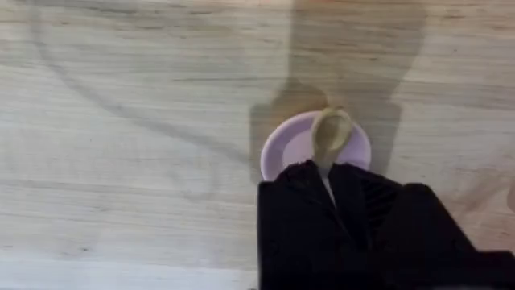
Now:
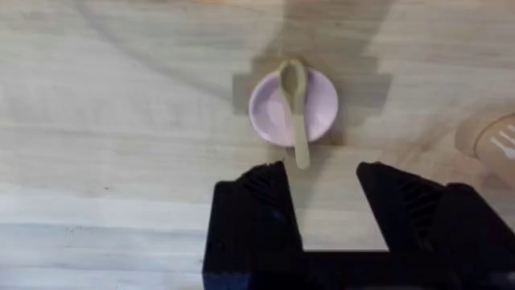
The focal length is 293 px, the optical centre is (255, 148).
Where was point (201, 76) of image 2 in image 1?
[202, 119]
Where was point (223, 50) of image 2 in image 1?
[230, 89]
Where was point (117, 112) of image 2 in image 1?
[96, 161]
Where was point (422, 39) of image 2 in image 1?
[474, 79]
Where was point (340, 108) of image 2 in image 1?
[373, 159]
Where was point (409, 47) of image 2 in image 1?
[459, 89]
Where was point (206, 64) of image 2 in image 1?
[208, 106]
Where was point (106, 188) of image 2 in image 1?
[81, 250]
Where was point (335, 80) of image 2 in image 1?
[366, 126]
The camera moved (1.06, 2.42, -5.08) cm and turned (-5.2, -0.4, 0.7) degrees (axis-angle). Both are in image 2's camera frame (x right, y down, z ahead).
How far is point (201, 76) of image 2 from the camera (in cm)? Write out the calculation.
Same point in image 1: (202, 119)
Lens distortion: small
With the camera's turn undone = (202, 119) rotated by (5.2, 0.4, -0.7) degrees = (203, 93)
Shift in y = 93 - 76 = 17 px
Pixels from centre = 93 - 148 = -55 px
Depth = (focal length * move down - pixels from centre * move ahead) / shift = (293 * 2.42 - (-55) * (-5.08)) / 17 = (709.06 - 279.4) / 17 = 429.66 / 17 = 25.3 cm
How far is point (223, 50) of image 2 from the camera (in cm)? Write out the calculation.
Same point in image 1: (230, 89)
Lens distortion: small
With the camera's turn undone = (230, 89) rotated by (5.2, 0.4, -0.7) degrees = (231, 61)
Shift in y = 61 - 50 = 11 px
Pixels from centre = 61 - 148 = -87 px
Depth = (focal length * move down - pixels from centre * move ahead) / shift = (293 * 2.42 - (-87) * (-5.08)) / 11 = (709.06 - 441.96) / 11 = 267.1 / 11 = 24.3 cm
